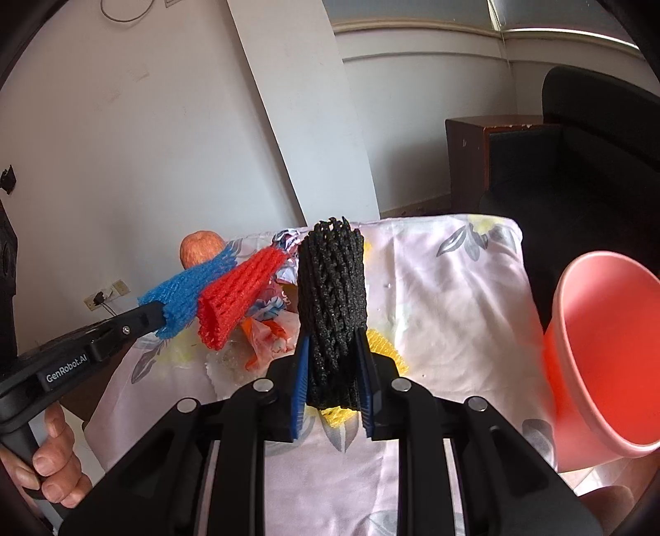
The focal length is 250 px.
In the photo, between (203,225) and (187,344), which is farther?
(203,225)

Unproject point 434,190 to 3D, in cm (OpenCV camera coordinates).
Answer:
(53.0, -41.9, 118.2)

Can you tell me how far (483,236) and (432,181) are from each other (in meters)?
1.02

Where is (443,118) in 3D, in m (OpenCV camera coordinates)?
(0.532, -0.724, 0.954)

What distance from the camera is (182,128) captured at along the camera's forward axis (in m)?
0.70

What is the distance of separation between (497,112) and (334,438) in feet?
5.05

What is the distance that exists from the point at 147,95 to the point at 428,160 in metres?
1.26

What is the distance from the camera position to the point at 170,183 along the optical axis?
2.668 ft

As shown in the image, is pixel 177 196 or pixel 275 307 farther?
pixel 177 196

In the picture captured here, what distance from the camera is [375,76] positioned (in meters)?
0.81

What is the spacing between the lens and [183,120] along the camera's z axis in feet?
2.25

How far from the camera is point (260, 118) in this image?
75.0cm

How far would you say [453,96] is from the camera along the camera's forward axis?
88.4 centimetres

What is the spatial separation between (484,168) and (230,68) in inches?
34.47

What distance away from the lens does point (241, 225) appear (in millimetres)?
987

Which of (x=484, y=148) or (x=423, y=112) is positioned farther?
(x=423, y=112)

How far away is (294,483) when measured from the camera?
0.14 m
